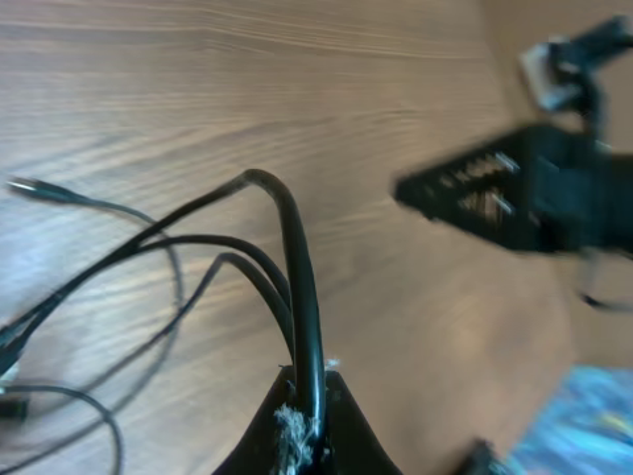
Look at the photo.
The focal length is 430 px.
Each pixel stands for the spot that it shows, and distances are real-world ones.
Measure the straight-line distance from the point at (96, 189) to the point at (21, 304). About 4.0 inches apart.
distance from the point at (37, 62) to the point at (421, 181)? Approximately 12.3 inches.
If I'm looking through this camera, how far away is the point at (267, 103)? 18.6 inches or so.
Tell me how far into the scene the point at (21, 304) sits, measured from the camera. About 11.9 inches.
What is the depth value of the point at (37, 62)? Maybe 13.2 inches.
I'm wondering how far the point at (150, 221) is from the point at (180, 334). My estimate is 4.0 inches.
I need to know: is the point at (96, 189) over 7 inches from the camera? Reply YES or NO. YES
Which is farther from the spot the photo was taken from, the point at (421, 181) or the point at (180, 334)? That's the point at (180, 334).
